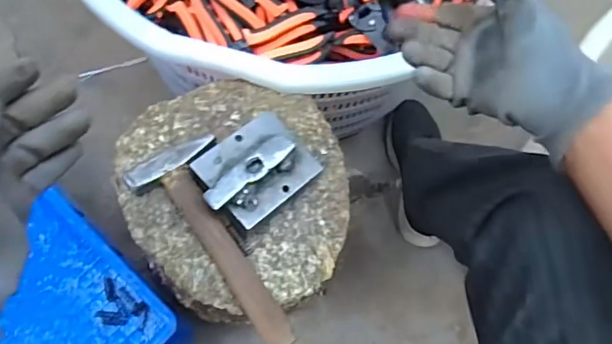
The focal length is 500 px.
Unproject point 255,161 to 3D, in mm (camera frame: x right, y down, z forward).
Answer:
(-45, -10, 442)

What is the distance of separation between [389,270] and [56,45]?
2.394ft

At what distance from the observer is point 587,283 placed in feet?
1.15

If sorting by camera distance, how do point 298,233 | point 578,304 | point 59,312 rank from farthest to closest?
point 59,312 → point 298,233 → point 578,304

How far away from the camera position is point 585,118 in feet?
1.01

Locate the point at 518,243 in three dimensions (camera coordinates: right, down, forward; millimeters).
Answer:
(162, 54, 382)

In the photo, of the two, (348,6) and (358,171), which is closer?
(348,6)

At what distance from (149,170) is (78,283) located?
1.273 ft

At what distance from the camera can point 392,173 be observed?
33.49 inches

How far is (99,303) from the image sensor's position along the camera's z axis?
0.72 m

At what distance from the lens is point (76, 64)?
3.054 ft

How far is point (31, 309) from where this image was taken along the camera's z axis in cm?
71.8

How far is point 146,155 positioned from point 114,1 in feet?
0.59

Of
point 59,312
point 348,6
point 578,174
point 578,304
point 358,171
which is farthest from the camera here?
point 358,171

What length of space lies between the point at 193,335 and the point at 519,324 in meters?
0.51

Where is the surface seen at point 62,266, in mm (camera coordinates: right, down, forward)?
(-372, 144, 747)

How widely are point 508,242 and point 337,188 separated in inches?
6.68

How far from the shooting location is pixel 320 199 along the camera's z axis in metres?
0.49

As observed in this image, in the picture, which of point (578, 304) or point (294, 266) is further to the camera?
point (294, 266)

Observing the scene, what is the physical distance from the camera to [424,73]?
364mm

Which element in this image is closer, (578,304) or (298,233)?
(578,304)

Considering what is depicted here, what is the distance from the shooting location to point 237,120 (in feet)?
1.69

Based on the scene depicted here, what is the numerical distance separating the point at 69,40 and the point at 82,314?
20.68 inches
